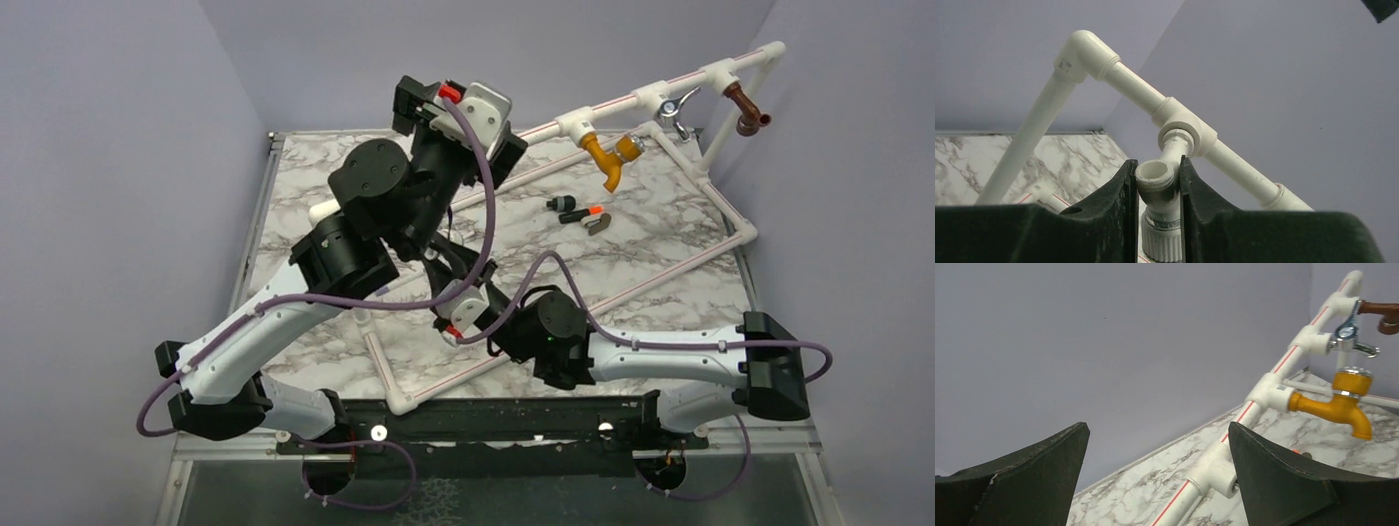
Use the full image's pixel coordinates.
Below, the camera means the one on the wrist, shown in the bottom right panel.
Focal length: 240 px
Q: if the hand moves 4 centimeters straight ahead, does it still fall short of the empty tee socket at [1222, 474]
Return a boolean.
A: false
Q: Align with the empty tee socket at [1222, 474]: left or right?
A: right
